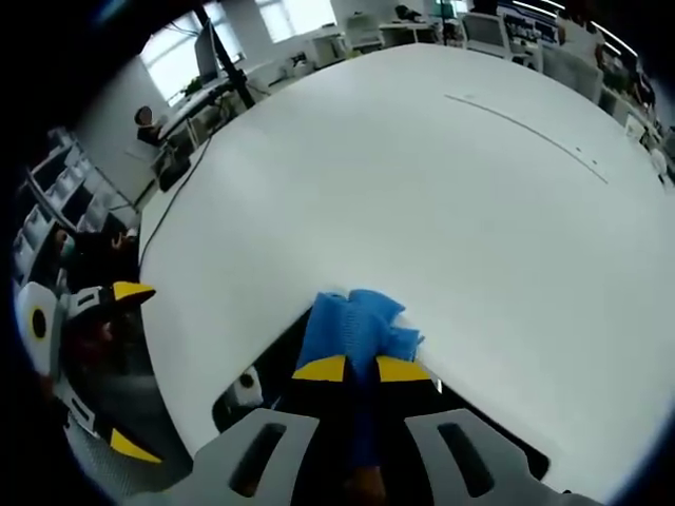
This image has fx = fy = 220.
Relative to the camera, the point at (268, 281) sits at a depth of 183 millimetres.
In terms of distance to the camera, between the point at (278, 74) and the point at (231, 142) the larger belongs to the point at (278, 74).
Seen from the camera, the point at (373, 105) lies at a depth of 296 millimetres.
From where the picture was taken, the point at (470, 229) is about 162 millimetres away.
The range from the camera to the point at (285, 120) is 343 millimetres.
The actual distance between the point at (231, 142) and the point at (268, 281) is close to 359 millimetres.
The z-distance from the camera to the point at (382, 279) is 161 millimetres.
